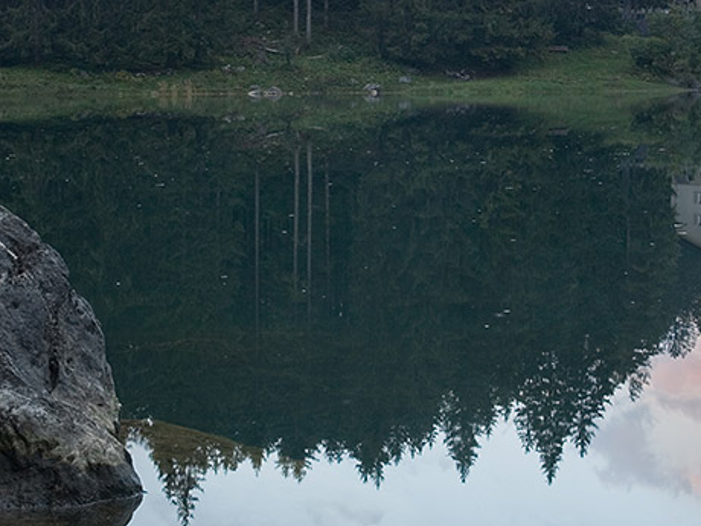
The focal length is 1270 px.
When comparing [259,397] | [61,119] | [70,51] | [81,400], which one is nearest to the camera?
[81,400]

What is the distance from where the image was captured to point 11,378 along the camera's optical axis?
25.1 feet

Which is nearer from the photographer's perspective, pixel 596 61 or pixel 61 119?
pixel 61 119

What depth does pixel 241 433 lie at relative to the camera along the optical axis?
8920mm

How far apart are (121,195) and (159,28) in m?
37.3

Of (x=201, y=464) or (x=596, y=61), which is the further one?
(x=596, y=61)

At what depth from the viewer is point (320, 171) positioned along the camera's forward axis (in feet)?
82.7

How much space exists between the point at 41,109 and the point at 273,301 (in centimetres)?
3571

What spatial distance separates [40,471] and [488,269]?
846 centimetres

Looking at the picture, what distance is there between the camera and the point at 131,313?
12605mm

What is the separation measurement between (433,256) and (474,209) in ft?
13.2

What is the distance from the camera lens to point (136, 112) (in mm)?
45785

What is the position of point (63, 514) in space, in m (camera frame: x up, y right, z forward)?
(-1.45, -1.66, 7.32)

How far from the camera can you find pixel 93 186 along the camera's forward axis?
72.4 ft

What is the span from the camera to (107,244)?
53.7ft

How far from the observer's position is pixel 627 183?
76.4 feet

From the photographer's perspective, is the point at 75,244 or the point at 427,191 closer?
the point at 75,244

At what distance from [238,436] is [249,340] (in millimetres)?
2807

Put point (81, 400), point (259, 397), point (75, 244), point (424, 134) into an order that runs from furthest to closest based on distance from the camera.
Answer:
point (424, 134) > point (75, 244) > point (259, 397) > point (81, 400)

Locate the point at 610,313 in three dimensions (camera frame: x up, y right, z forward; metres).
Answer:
(-0.50, 2.60, 12.79)

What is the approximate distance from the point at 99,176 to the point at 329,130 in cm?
1366

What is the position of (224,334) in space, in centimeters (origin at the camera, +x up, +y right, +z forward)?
(-67, -118, 1186)

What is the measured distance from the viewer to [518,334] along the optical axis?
11.9 meters
